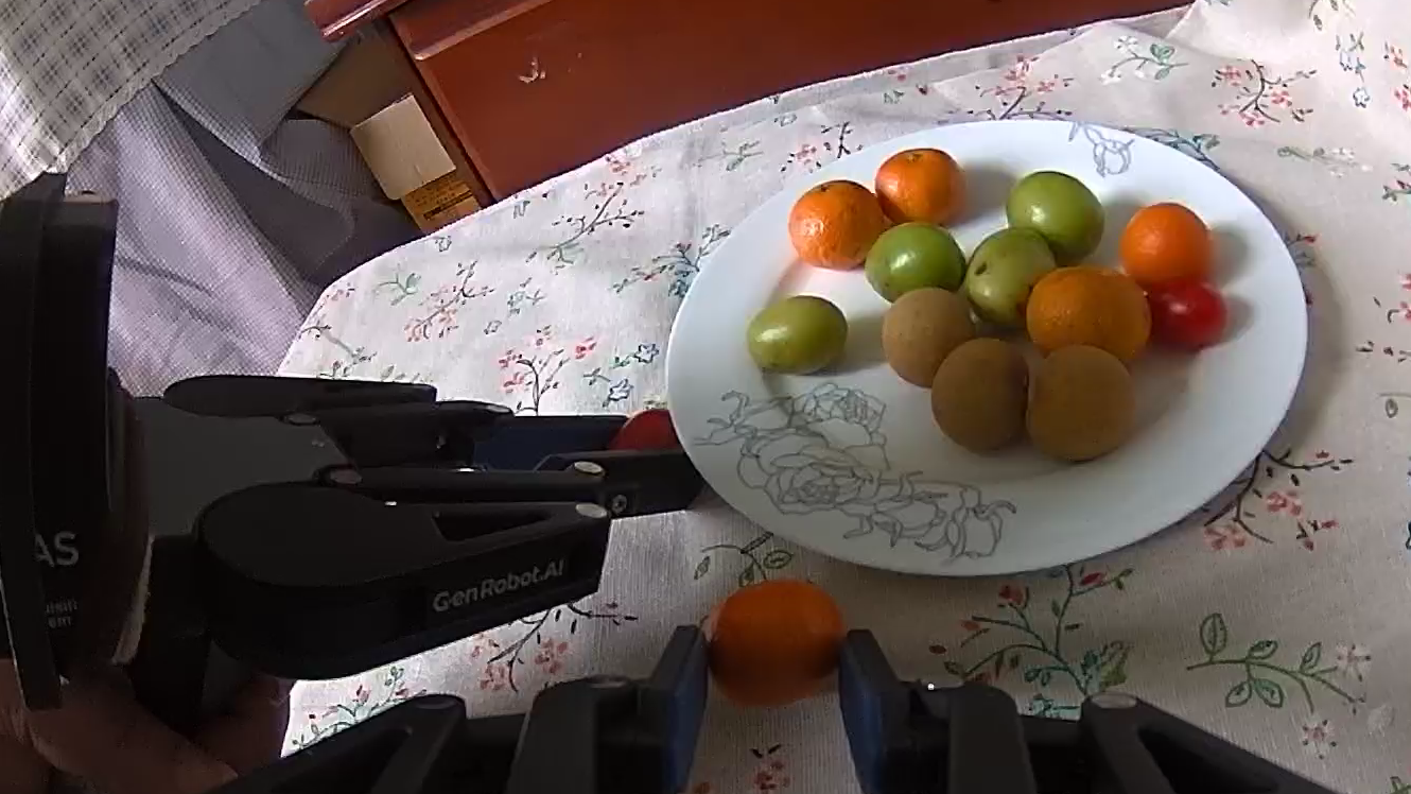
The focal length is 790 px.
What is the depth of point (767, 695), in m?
0.142
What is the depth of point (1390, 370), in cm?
18.2
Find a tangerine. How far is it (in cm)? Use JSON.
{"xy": [776, 639], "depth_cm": 14.0}
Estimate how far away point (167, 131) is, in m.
0.417
